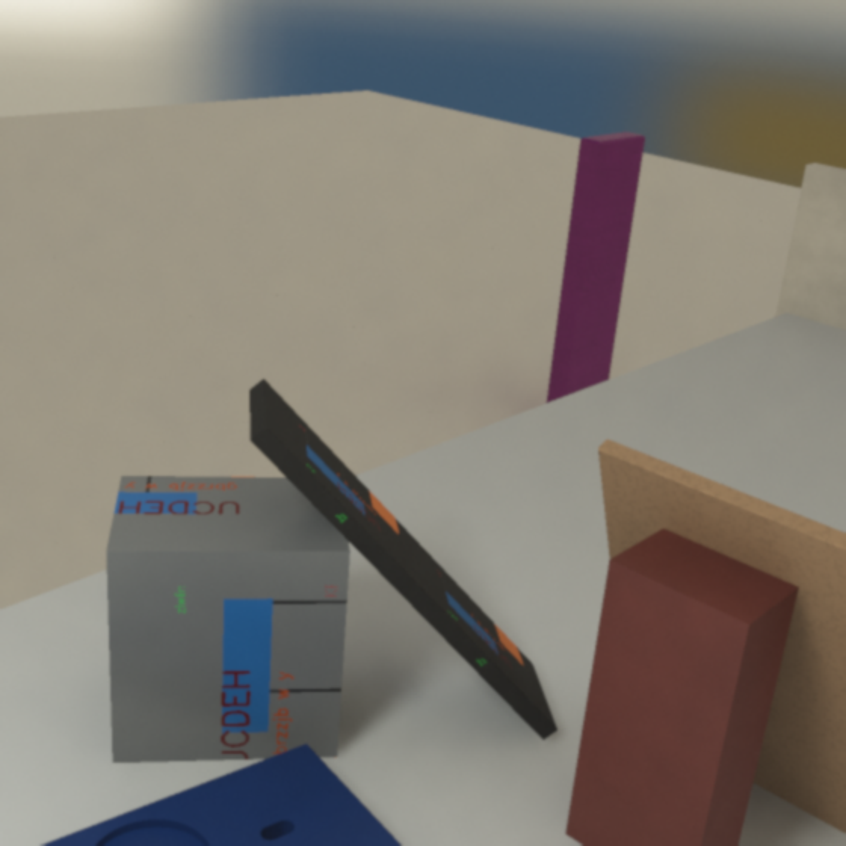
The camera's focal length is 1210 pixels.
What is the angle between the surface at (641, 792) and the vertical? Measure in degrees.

0 degrees.

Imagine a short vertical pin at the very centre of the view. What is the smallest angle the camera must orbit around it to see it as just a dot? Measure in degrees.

67 degrees.

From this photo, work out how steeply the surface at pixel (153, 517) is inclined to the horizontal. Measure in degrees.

0 degrees.

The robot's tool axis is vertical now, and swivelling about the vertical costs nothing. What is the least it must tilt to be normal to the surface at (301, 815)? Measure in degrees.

0 degrees.

